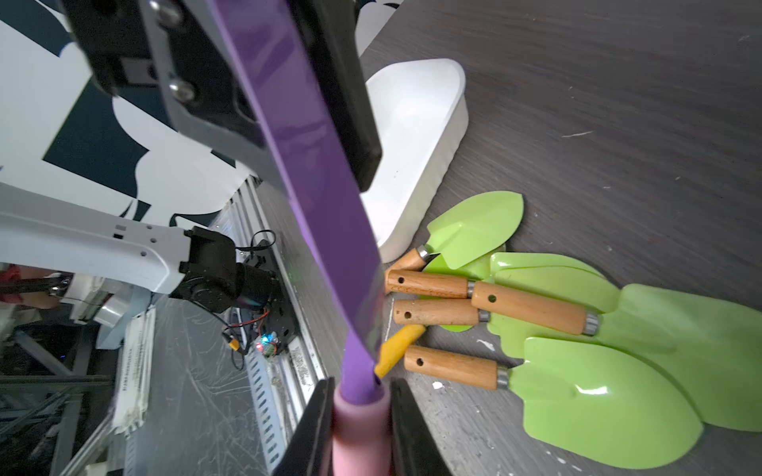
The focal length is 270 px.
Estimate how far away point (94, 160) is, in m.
0.523
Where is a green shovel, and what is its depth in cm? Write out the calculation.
Position in the image: (604, 407)
Edges: (536, 438), (572, 342)
Size in the image = sqrt((572 - 536)^2 + (438 - 342)^2) = 103 px
Physical size ≈ 7.4 cm
Distance from the camera = focal length * physical size / size in the image = 270 * 7.4 / 103 = 19.4 cm
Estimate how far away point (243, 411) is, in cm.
40.3
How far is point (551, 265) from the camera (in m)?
0.230
